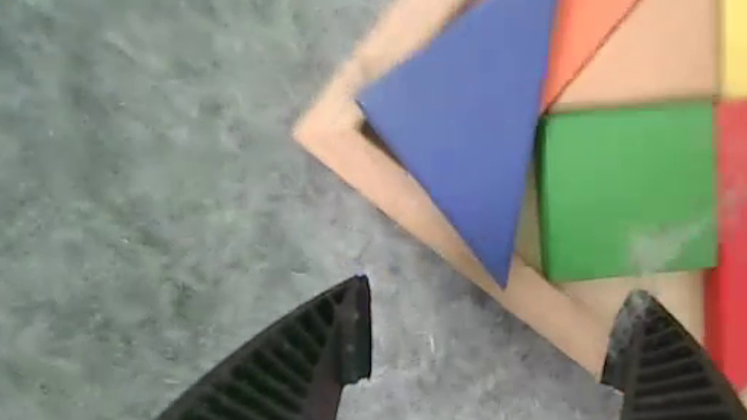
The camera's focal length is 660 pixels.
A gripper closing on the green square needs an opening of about 0.036 m.
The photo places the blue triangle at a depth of 0.128 m.
